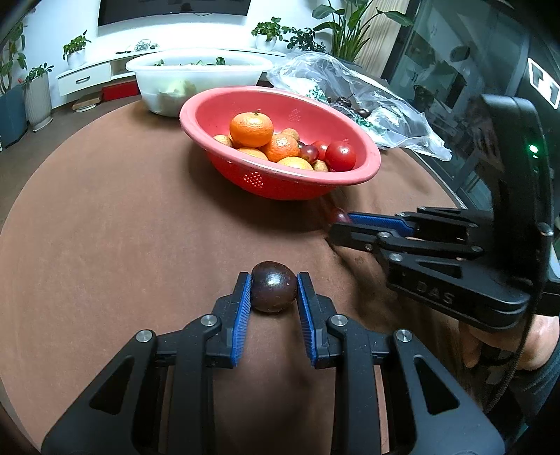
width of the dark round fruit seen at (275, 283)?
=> Approximately 0.024 meters.
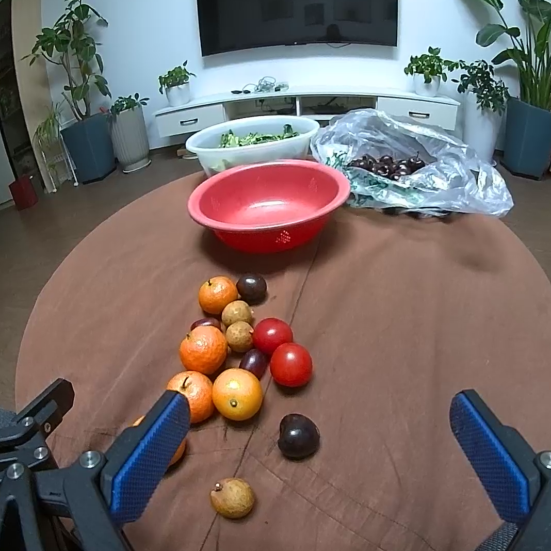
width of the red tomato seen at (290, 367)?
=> Approximately 0.030 meters.
